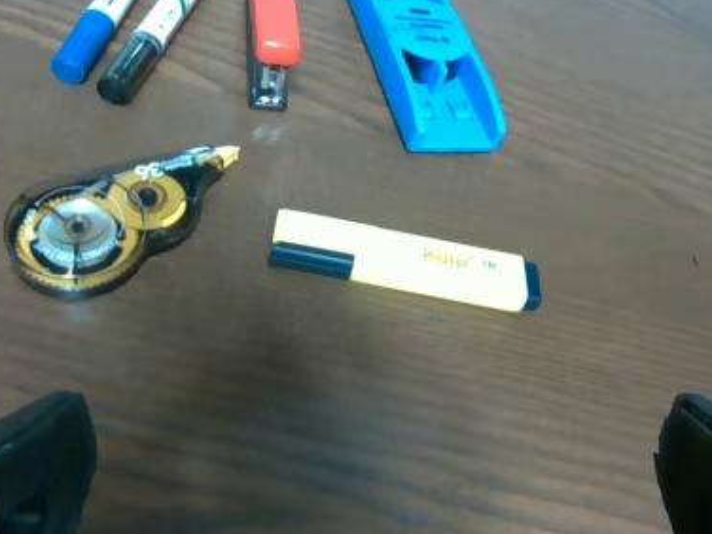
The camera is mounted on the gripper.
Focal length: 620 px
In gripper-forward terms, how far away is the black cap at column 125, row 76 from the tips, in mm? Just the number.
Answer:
201
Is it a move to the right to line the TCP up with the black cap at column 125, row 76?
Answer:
no
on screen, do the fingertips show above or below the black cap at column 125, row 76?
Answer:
below
